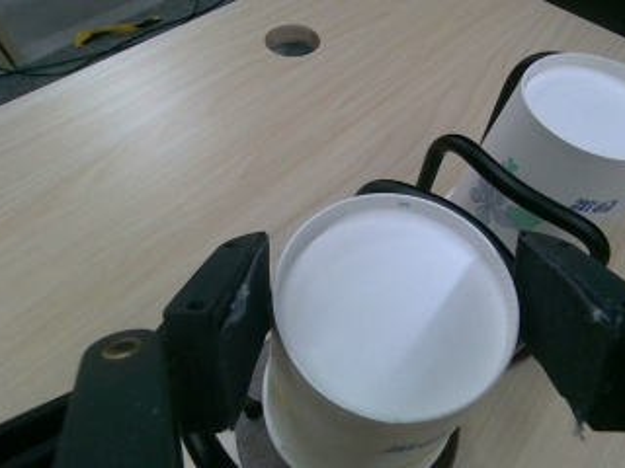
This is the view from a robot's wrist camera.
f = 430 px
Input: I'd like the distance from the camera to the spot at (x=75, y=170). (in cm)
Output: 30.2 cm from the camera.
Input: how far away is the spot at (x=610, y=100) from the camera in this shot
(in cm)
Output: Roughly 13.5 cm from the viewpoint.
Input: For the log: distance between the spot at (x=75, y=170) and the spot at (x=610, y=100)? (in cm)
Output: That's roughly 31.0 cm.
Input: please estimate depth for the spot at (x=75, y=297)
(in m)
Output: I'd estimate 0.251 m.
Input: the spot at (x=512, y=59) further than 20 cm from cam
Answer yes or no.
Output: Yes.
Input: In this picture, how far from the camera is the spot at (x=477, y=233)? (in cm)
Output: Maybe 8.8 cm.
